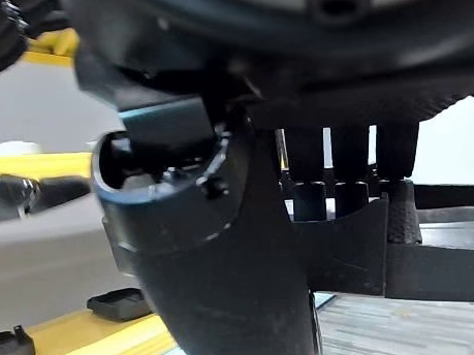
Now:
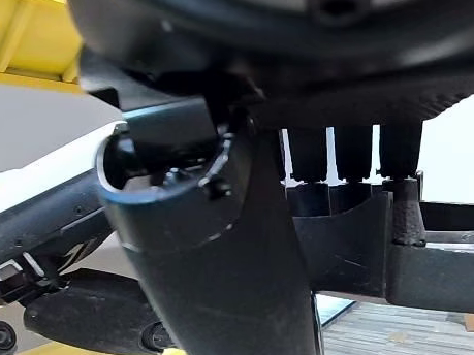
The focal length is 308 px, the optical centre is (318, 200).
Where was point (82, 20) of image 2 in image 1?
on the gripper
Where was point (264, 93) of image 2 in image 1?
on the gripper
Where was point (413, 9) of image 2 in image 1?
on the gripper
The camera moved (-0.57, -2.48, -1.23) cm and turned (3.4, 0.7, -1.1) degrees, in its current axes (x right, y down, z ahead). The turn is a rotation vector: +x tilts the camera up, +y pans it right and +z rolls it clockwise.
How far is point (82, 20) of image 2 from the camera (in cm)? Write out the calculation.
In image 1: it moves with the camera, so can't triangulate
Depth by eye ≈ 4.8 cm
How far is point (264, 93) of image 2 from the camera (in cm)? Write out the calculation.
In image 1: it moves with the camera, so can't triangulate
Depth by eye ≈ 5.8 cm
